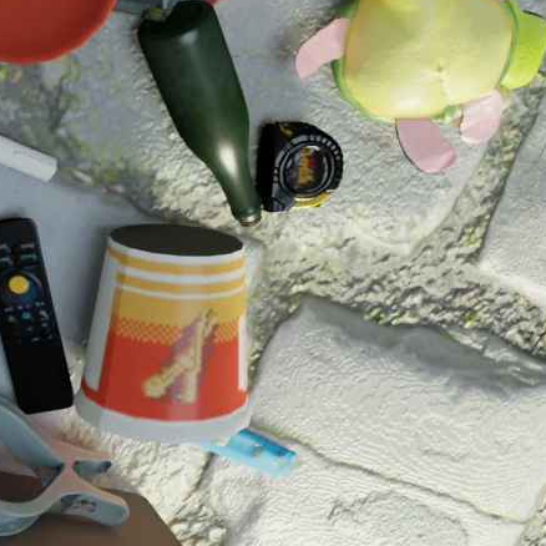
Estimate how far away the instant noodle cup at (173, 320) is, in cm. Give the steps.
Opposite edges: (162, 224), (162, 443)
True size ≈ 15.2 cm
Apparent size = 443 − 224 = 219 px
Focal length ≈ 1140 px
Depth = focal length × true size ÷ apparent size = 1140 × 15.2 ÷ 219 = 79.1 cm
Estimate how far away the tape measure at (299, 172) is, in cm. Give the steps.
Opposite edges: (286, 121), (286, 211)
True size ≈ 6.7 cm
Apparent size = 211 − 121 = 90 px
Depth = focal length × true size ÷ apparent size = 1140 × 6.7 ÷ 90 = 84.9 cm
